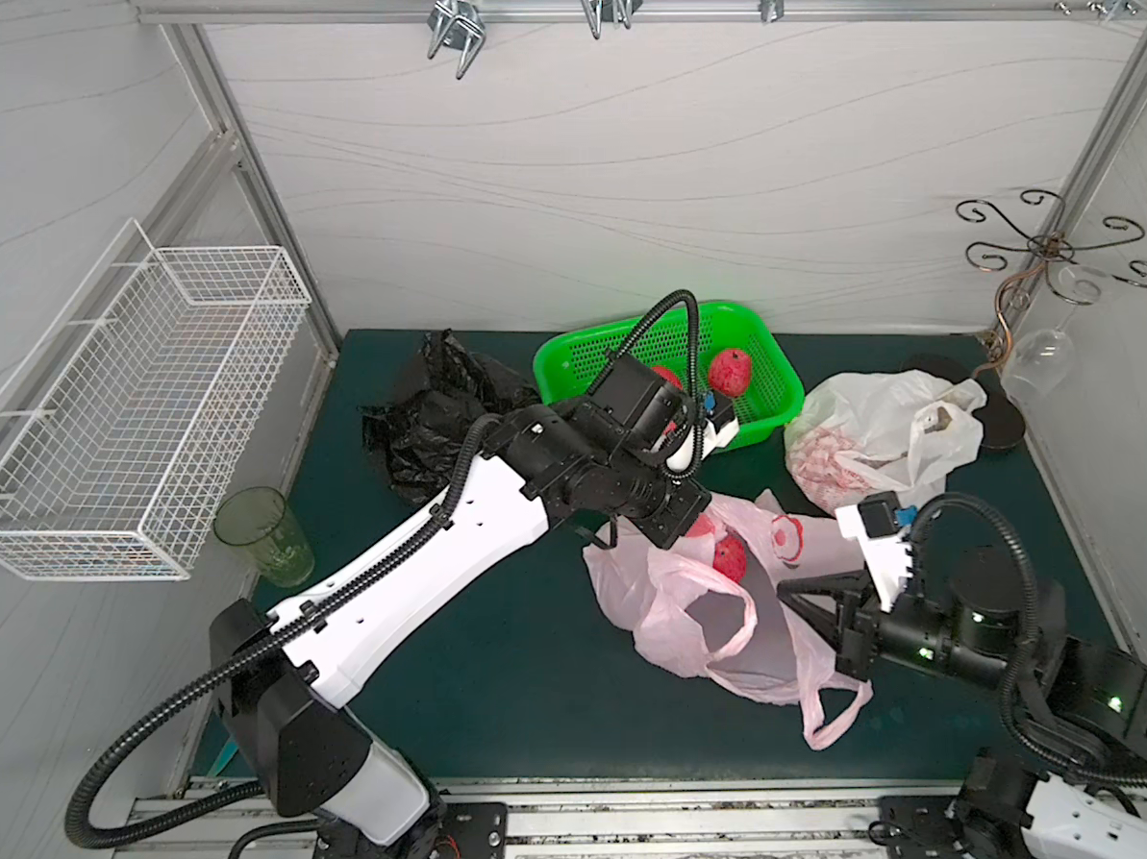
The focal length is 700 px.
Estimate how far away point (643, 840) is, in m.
0.762
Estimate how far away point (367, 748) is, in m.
0.467
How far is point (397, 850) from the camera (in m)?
0.639
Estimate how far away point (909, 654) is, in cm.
56.9
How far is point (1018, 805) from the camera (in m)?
0.643
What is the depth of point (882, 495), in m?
0.594
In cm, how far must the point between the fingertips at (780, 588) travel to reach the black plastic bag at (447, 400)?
54.0
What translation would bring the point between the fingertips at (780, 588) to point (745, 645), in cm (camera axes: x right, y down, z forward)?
-4.0, 3.5, -5.2
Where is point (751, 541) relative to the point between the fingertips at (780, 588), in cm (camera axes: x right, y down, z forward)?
-1.4, -2.8, 8.2
